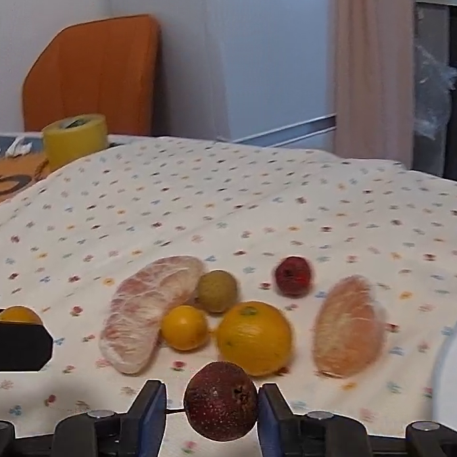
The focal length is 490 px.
If they were matching objects, which would take up fewer pixels in this wrist-camera shot, the small red fruit at (x=292, y=275) or the dark red fruit at (x=221, y=400)?
the small red fruit
If the gripper were directly over the dark red fruit at (x=221, y=400) but should be over the long peeled pomelo segment, which way should it shift to correct the error, left or right?
left
In pixel coordinates where y counts downward from the top row, which of the long peeled pomelo segment or the dark red fruit at (x=221, y=400) has the smaller y value?
the long peeled pomelo segment
Between saying the long peeled pomelo segment is on the photo's right and saying it is on the photo's left, which is accurate, the second or the first?
the second
If the small orange fruit at (x=184, y=328) rolls and bumps the small red fruit at (x=292, y=275), does the small red fruit at (x=292, y=275) get pushed right or left as the camera sees it?
right
If you removed whichever of the small orange fruit at (x=184, y=328) or the small red fruit at (x=292, y=275) is further left in the image, which would remain?
the small red fruit
